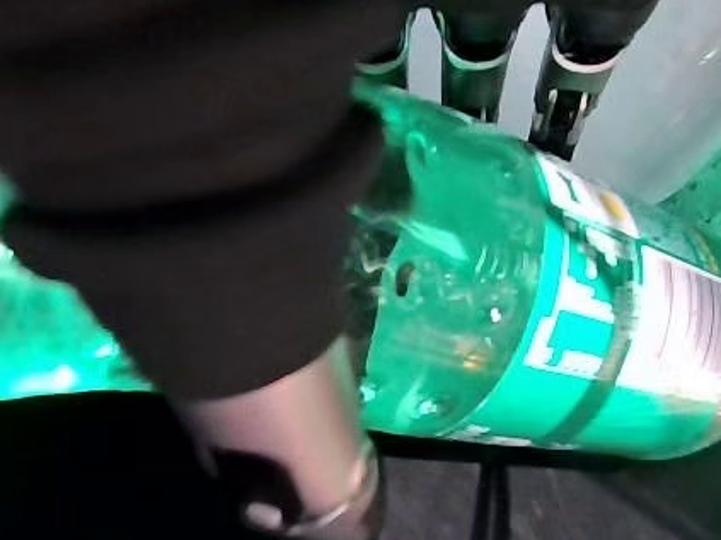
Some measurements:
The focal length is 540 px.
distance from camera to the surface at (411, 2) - 6.5 centimeters
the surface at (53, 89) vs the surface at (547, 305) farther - the surface at (547, 305)
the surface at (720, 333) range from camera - 12.4 centimeters
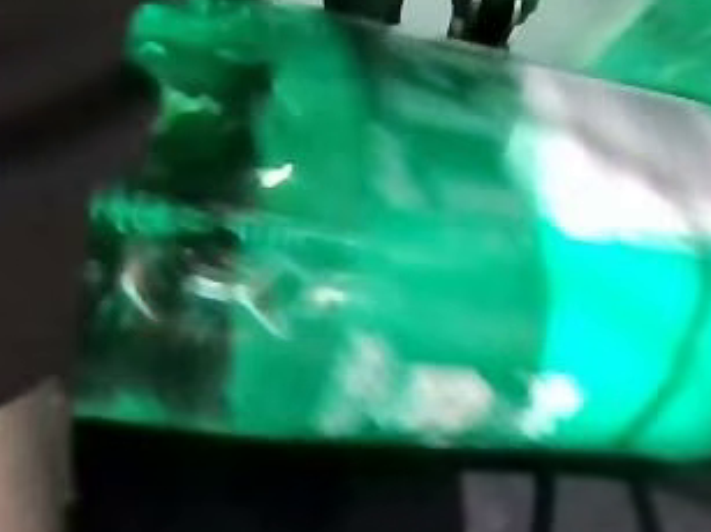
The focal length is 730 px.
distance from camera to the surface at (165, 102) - 9.1 centimeters
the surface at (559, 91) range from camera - 11.8 centimeters
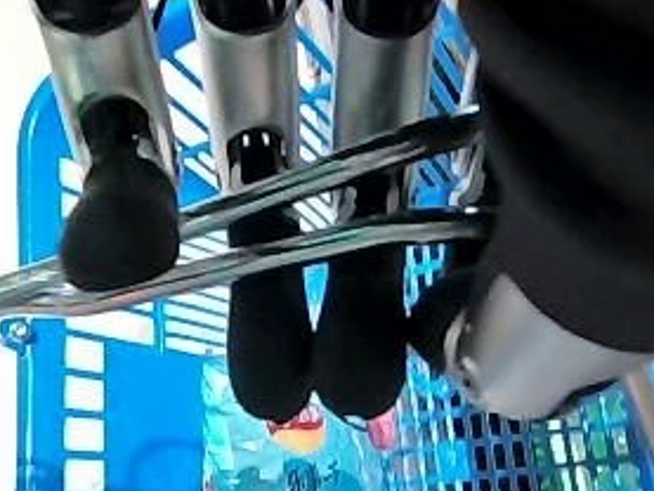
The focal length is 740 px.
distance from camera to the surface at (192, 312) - 41.1 centimeters
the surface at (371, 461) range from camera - 39.9 centimeters
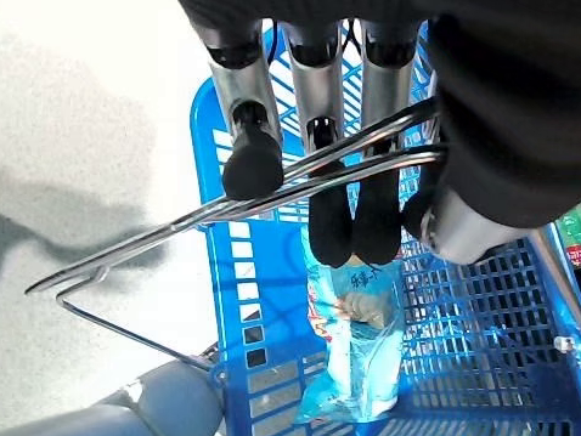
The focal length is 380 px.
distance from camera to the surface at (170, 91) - 70.1 centimeters
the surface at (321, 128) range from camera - 13.5 centimeters
